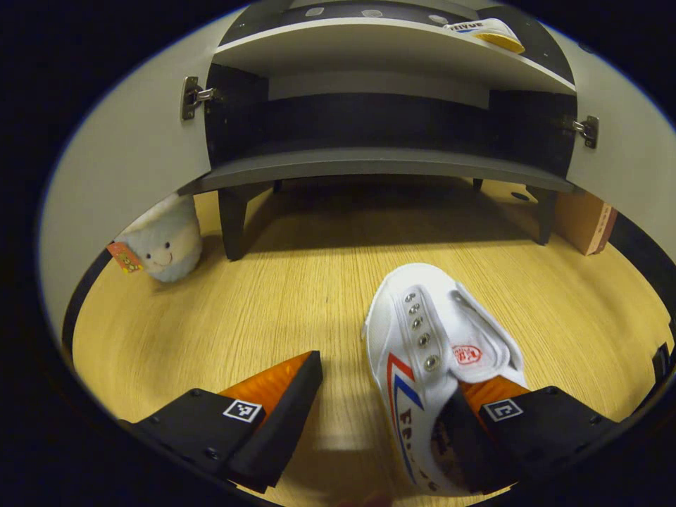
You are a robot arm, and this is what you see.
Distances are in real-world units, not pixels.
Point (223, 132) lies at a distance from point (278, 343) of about 26.0 cm.
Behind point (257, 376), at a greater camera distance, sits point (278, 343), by 6.1 cm.
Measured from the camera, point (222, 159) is 22.0 cm away.
